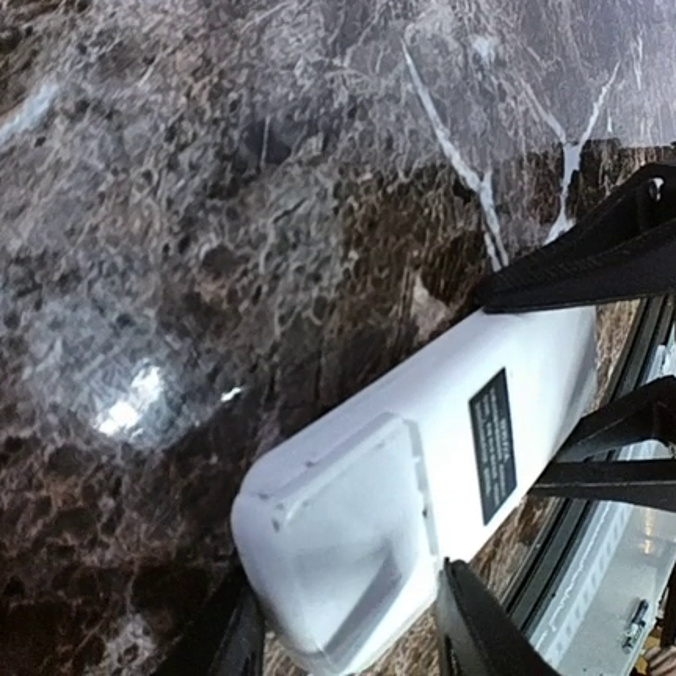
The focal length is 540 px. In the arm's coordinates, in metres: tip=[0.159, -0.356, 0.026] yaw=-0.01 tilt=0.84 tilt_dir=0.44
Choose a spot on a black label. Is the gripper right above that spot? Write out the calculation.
Black label: pixel (488, 408)
Going straight down, the gripper lands at: (351, 587)
Gap right in the image ≈ 0.042 m
Gap up in the image ≈ 0.026 m
Image right, in the arm's axes = (cos(yaw), sin(yaw)) = (cos(-0.01), sin(-0.01)) = (1.000, -0.010)
Image up, in the arm's axes = (-sin(yaw), cos(yaw)) = (0.010, 1.000)
Move = gap right · image right + gap up · image up = 0.042 · (1.000, -0.010) + 0.026 · (0.010, 1.000) = (0.042, 0.026) m
Target = tip + move = (0.159, -0.356) + (0.042, 0.026) = (0.201, -0.330) m
Length of the move = √(0.042² + 0.026²) = 0.049 m
Lined up (within 0.02 m)? 0.049 ≥ 0.02, so no
